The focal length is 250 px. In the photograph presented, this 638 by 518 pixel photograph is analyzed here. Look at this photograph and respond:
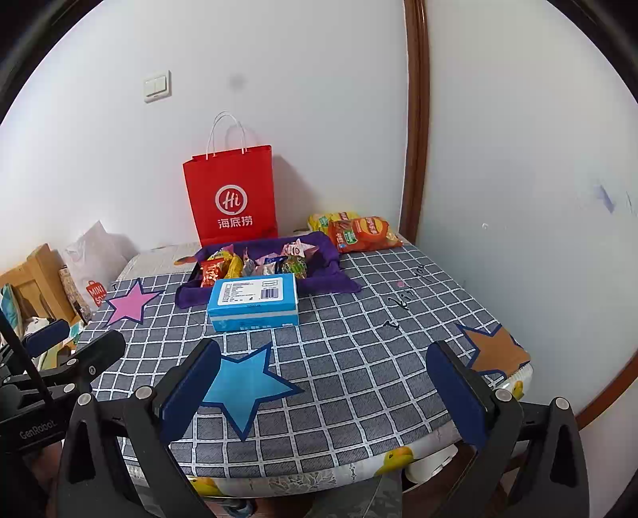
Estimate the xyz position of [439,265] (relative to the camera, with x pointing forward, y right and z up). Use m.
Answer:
(0.756, 0.390, 0.014)

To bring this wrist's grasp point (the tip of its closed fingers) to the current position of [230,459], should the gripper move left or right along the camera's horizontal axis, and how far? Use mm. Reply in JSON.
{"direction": "left", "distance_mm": 110}

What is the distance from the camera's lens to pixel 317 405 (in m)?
0.289

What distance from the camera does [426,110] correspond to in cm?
61.9

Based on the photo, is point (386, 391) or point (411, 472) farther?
point (386, 391)

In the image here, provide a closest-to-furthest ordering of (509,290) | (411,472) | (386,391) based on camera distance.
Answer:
(411,472) < (386,391) < (509,290)

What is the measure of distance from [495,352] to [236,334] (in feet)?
1.490

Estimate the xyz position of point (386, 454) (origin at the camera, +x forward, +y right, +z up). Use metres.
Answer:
(0.225, 0.076, -0.221)

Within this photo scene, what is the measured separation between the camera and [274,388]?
30.7 centimetres

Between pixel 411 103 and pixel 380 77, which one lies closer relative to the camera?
pixel 380 77

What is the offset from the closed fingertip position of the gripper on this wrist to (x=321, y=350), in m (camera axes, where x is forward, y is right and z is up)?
(0.243, -0.004, -0.090)

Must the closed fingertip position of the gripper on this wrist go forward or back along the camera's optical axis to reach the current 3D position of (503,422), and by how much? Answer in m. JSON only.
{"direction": "back", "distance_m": 0.080}

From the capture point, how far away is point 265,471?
200 millimetres

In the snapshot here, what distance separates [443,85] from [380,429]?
85.4cm

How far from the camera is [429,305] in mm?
452

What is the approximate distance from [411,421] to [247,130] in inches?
29.89

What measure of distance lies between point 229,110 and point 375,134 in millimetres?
455

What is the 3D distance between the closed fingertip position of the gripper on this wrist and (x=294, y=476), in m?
0.209

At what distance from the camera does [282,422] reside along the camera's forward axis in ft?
0.873

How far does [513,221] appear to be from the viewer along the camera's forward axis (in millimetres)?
441

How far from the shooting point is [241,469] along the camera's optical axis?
0.199m

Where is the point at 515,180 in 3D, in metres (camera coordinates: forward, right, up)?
(0.404, 0.441, 0.205)

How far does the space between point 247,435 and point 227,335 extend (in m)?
0.186

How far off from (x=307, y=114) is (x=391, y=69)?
32.9 centimetres

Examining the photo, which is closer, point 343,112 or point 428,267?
point 428,267

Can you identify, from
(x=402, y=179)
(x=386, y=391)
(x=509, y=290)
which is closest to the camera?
(x=386, y=391)

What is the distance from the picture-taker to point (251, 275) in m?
0.499
